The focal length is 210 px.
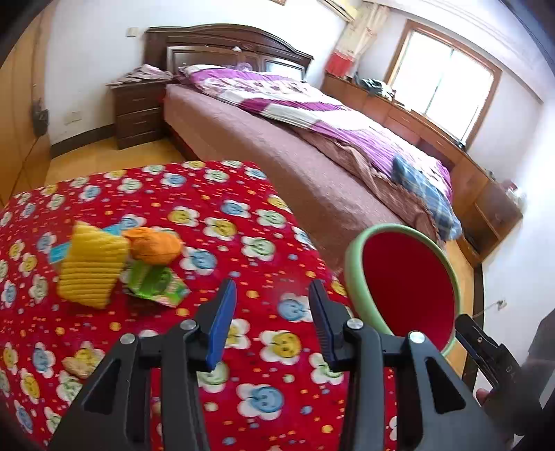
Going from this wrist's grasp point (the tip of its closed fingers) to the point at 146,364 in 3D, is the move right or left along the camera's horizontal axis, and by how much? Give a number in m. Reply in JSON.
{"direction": "left", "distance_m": 0.049}

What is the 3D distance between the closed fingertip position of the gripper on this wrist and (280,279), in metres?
0.105

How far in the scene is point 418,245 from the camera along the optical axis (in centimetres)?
32.9

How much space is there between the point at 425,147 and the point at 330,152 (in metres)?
2.260

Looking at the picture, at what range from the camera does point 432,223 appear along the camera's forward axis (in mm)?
508

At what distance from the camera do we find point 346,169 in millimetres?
733

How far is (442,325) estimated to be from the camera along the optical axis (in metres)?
0.253

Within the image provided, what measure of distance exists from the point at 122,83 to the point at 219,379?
1.765 meters

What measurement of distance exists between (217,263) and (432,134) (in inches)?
115.41

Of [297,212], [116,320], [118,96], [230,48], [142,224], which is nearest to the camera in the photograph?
[116,320]

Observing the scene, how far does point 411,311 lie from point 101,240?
1.657 feet

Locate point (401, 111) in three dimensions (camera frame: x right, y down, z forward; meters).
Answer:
(1.660, -1.546, 2.115)

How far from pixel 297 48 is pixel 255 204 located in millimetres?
2794

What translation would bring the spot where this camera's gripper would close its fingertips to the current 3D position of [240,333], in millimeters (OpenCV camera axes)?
(-32, 62, 50)

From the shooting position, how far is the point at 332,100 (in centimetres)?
193.8

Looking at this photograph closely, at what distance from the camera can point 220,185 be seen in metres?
0.326

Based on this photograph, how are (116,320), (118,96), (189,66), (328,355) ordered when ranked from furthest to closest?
(189,66) → (118,96) → (116,320) → (328,355)

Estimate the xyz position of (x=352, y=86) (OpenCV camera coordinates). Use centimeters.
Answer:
(112.0, -207.1, 242.7)

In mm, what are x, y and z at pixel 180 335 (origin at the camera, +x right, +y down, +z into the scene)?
(-35, 40, 67)

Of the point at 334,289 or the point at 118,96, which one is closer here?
the point at 334,289

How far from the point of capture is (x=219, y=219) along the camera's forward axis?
272 mm

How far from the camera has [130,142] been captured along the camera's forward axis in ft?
4.155

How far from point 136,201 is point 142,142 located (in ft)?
5.005

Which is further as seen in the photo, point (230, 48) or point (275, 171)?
point (230, 48)

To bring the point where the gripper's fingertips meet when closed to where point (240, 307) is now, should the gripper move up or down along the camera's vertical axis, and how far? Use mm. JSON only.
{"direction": "down", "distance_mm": 42}

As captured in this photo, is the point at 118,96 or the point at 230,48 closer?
the point at 118,96

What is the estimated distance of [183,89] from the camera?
45.13 inches
